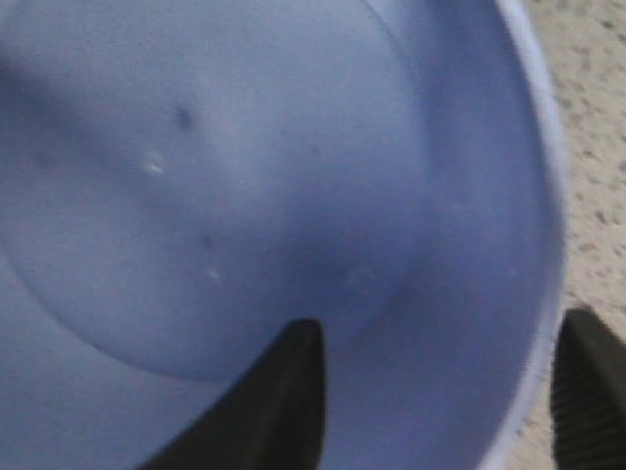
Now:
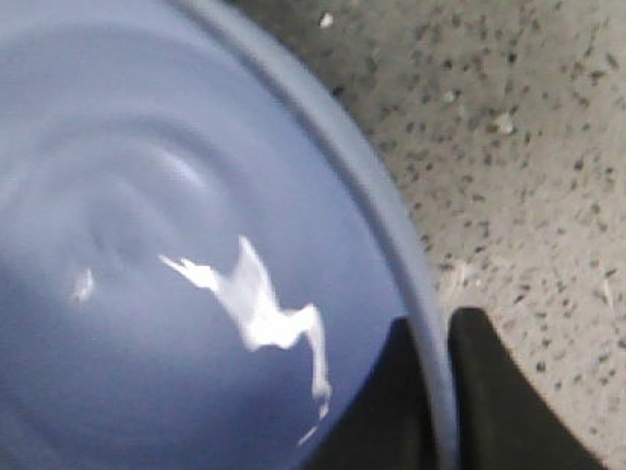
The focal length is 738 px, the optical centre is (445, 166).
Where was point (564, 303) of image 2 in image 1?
hidden
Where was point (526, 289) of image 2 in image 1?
hidden
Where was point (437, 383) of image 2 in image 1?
on the gripper
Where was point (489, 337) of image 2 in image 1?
on the gripper
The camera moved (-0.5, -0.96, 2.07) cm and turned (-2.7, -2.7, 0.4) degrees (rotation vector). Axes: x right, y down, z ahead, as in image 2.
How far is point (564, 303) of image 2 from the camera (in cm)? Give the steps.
Match in image 1: hidden, so can't triangulate
Depth ≈ 16.4 cm
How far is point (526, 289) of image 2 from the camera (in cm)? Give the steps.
Match in image 1: hidden, so can't triangulate
Depth ≈ 16.4 cm
